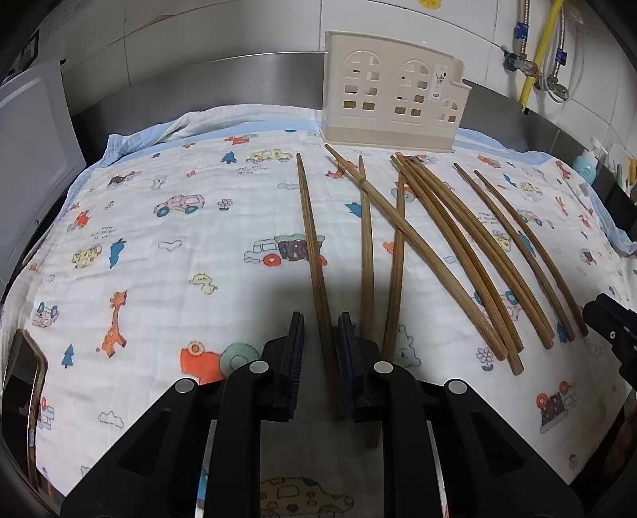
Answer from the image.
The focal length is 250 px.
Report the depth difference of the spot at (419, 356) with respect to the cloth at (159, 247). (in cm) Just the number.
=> -4.0
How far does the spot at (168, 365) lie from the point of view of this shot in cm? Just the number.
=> 10.4
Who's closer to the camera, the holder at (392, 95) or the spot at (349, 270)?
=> spot at (349, 270)
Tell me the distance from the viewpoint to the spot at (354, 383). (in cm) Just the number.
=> 7.4
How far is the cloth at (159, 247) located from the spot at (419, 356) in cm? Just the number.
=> 19.0
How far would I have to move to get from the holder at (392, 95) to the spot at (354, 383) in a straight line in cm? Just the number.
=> 28.2
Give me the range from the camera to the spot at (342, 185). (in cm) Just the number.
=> 21.3
